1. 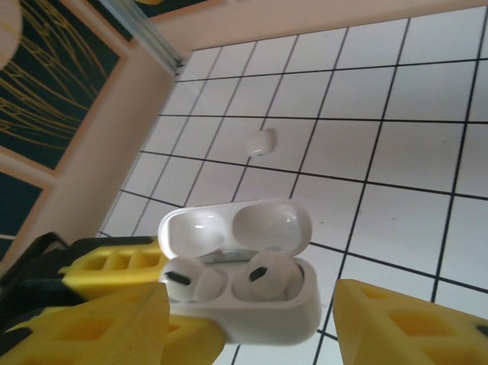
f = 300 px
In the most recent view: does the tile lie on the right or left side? Right.
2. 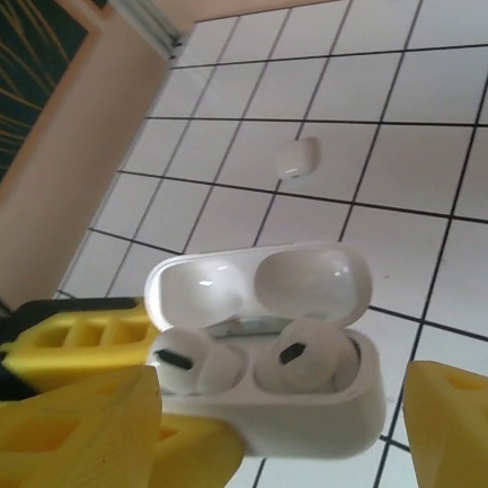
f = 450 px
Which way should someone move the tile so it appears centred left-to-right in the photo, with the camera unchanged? Left.
